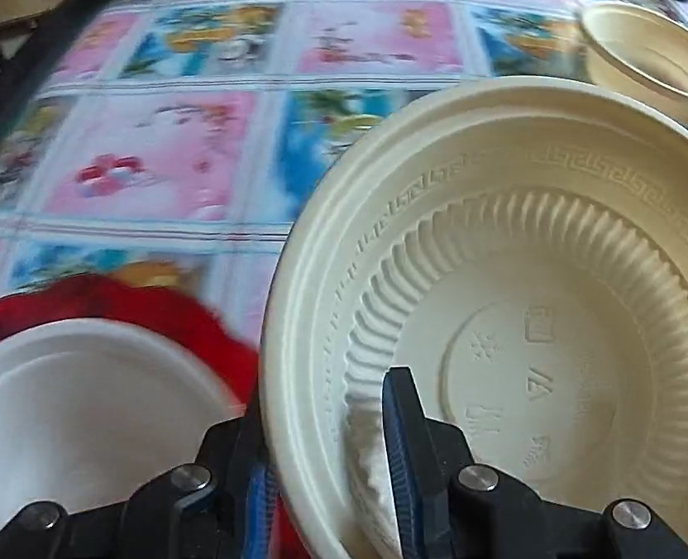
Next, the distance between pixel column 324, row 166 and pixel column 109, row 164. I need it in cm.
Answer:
14 cm
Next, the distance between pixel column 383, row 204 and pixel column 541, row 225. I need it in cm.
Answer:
5 cm
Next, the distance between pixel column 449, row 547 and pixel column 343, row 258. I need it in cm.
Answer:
6 cm
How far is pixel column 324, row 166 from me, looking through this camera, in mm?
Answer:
296 mm
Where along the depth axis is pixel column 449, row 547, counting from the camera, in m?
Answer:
0.07 m
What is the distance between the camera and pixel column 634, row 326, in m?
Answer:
0.14 m
